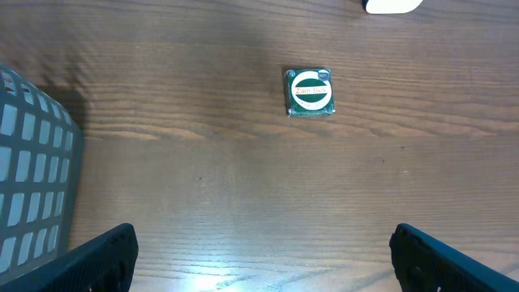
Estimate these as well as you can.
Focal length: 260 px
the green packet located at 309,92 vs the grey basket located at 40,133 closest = the grey basket
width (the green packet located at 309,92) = 65 millimeters
